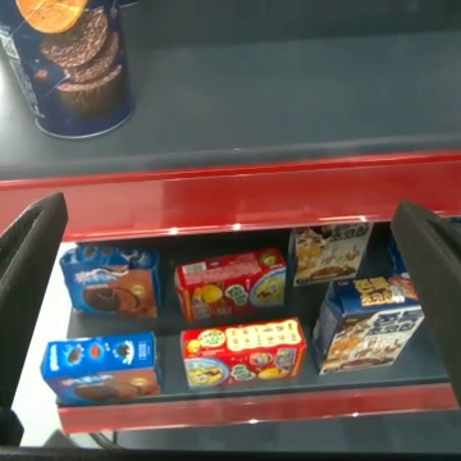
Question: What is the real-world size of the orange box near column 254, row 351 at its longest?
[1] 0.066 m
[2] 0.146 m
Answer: [2] 0.146 m

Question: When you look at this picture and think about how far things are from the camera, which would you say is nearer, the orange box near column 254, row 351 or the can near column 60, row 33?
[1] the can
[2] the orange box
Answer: [1] the can

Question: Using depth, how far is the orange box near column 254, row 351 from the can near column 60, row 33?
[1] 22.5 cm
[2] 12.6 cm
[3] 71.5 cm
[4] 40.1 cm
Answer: [4] 40.1 cm

